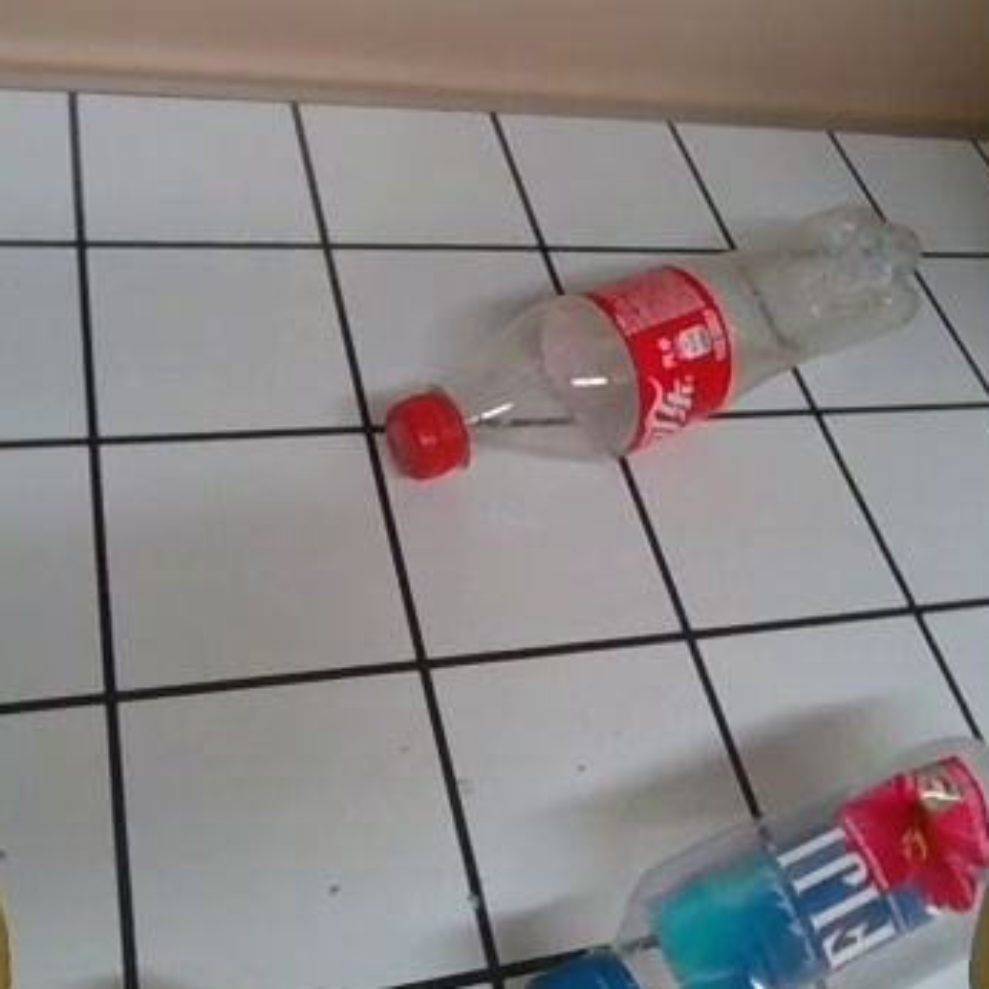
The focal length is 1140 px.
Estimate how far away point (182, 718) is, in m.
0.348
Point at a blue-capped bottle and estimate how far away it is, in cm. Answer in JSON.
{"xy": [769, 933], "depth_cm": 29.7}
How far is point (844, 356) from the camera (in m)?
0.520
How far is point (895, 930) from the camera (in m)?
0.306
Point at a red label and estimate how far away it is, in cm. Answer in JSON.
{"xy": [672, 328], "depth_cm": 41.7}
